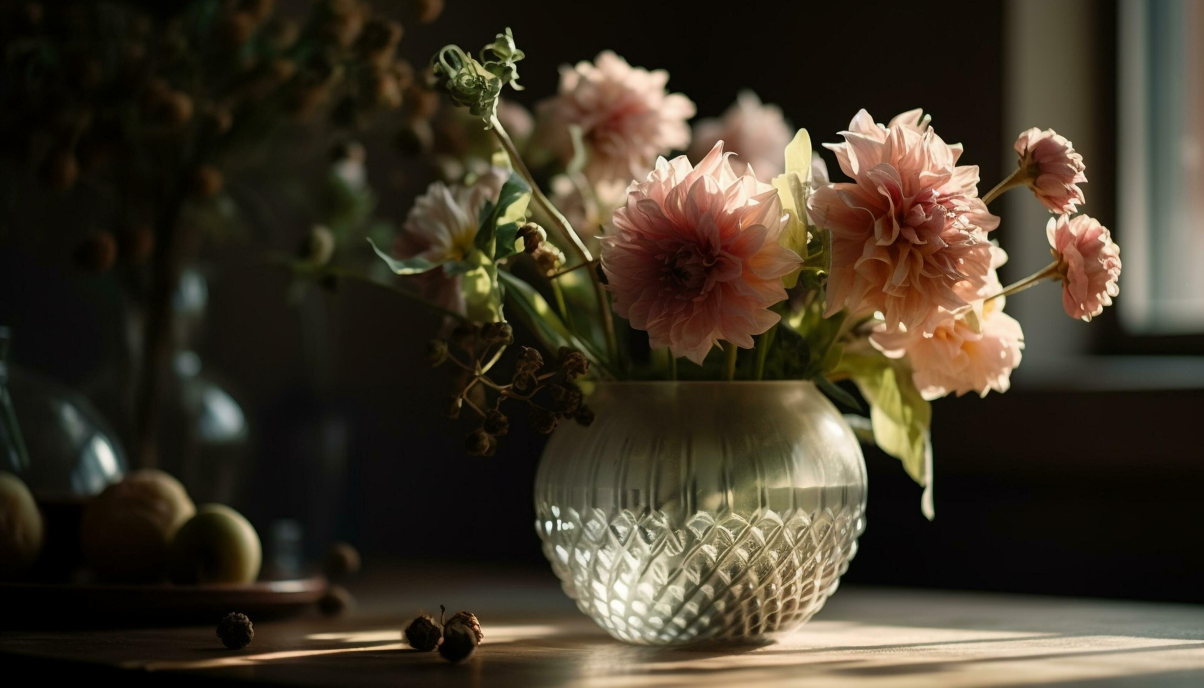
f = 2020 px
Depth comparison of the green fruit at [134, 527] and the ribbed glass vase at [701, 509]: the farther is the green fruit.
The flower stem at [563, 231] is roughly 0.007 meters across.
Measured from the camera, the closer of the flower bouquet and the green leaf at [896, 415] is the flower bouquet.
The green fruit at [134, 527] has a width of 0.078 meters.
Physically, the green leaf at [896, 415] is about 0.100 meters in length.
